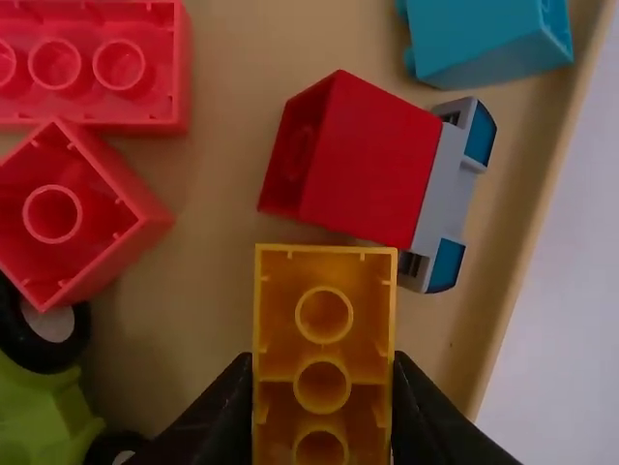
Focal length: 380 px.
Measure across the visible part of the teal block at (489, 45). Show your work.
Real size ≈ 4.1 cm
Endpoints: (411, 45), (573, 45)
Size in the image = 573 - 411 = 162 px
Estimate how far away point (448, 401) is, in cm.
6.7
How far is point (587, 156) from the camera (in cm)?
11.0
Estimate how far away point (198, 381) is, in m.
0.11
